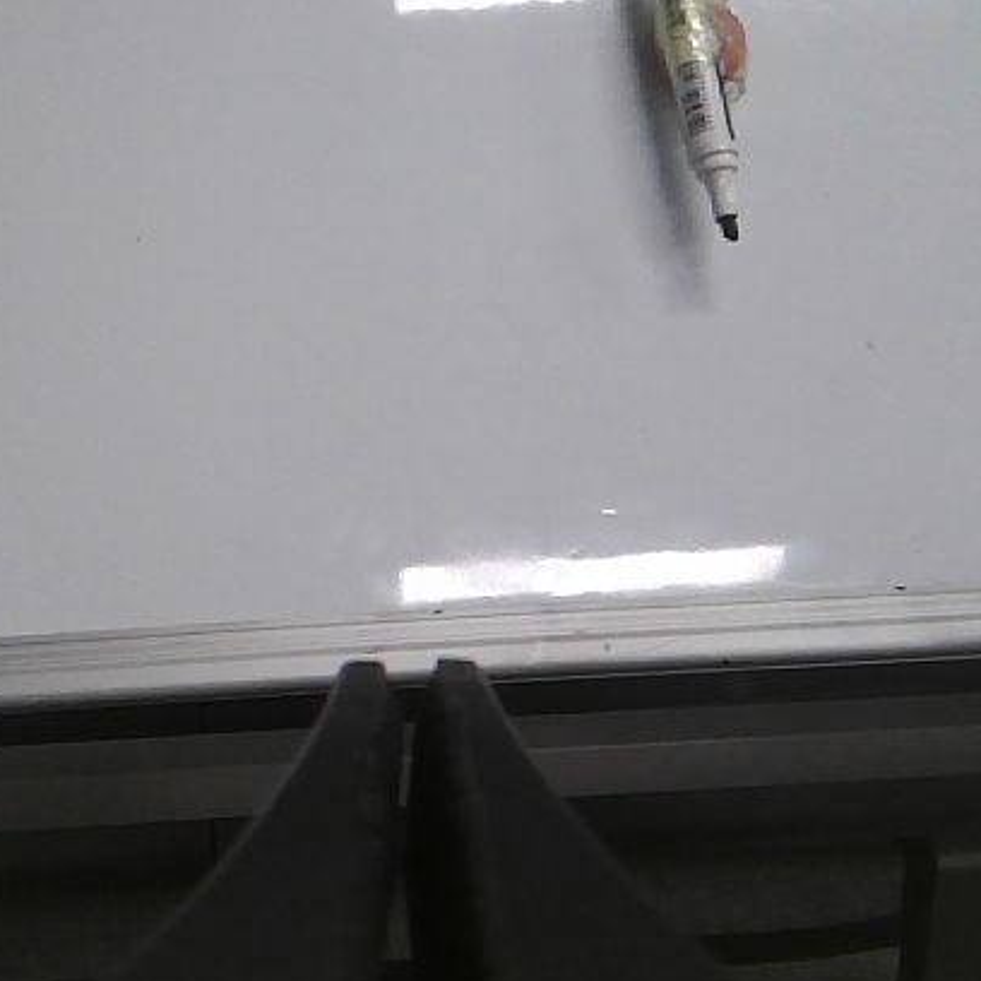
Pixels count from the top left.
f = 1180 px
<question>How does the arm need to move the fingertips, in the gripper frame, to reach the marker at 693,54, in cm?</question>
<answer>9 right; 5 up; 27 forward</answer>
